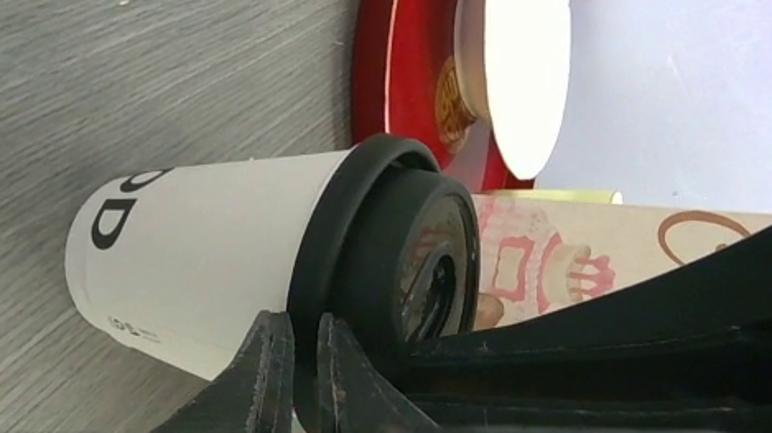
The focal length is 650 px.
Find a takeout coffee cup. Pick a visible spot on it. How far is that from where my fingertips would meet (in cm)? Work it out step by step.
Where the fingertips would meet: pixel (299, 331), depth ~ 14.9 cm
Takeout coffee cup: pixel (358, 232), depth ~ 15.5 cm
Forward = object depth - fingertip depth = 15.5 - 14.9 = 0.6 cm
Right of the fingertips ~ 1.4 cm
Down from the fingertips ~ -2.3 cm
Total distance = sqrt(forward**2 + right**2 + down**2) = sqrt(0.6**2 + 1.4**2 + (-2.3)**2) = 2.8 cm
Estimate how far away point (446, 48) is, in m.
0.454
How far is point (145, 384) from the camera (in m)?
0.257
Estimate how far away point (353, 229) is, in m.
0.156
